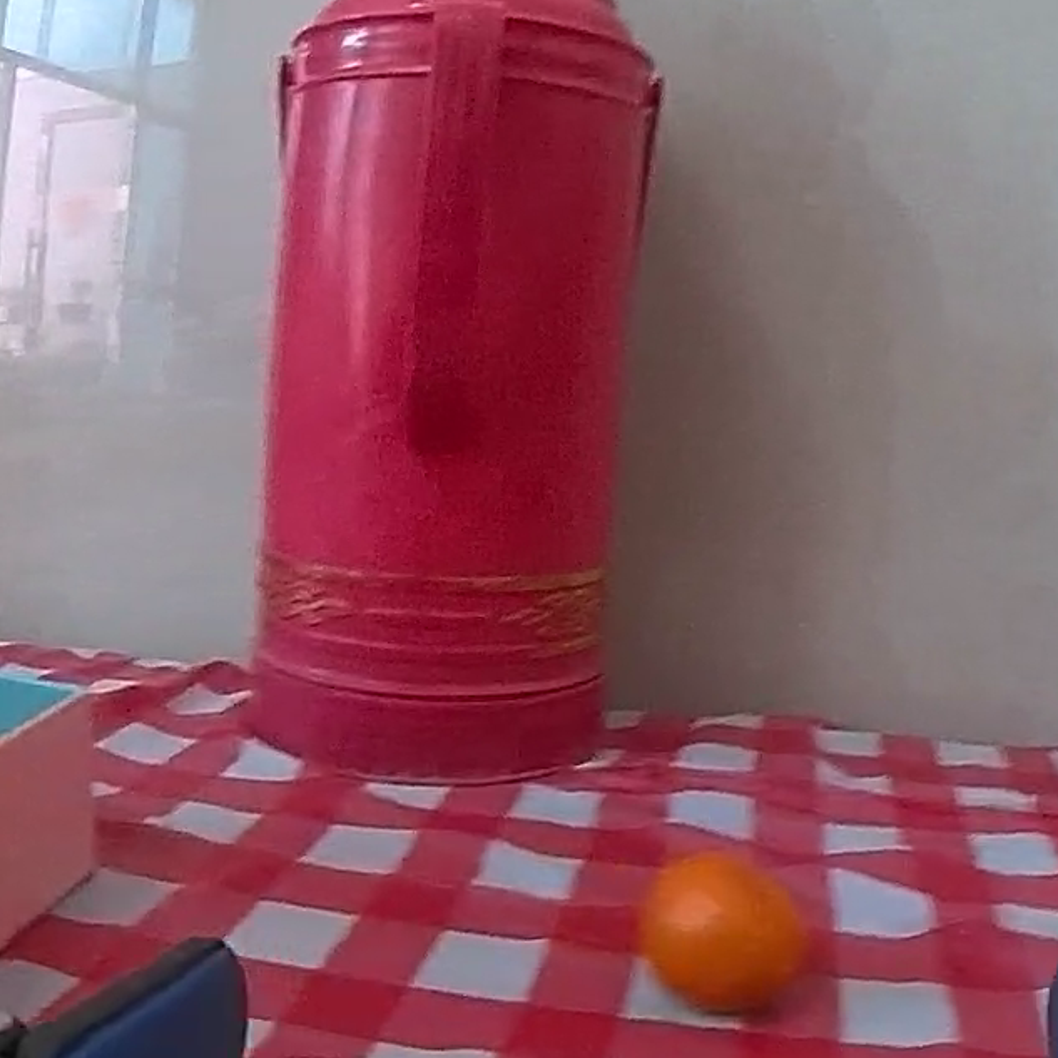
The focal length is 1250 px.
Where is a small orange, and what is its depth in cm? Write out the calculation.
Position in the image: (724, 938)
Edges: (661, 873), (780, 992)
Size in pixels = sqrt((780 - 661)**2 + (992 - 873)**2) = 168 px
Physical size ~ 4.2 cm
Depth = focal length * physical size / size in pixels = 1250 * 4.2 / 168 = 31.2 cm
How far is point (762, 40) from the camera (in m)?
0.531
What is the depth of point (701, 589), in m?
0.585
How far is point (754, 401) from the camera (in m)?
0.566
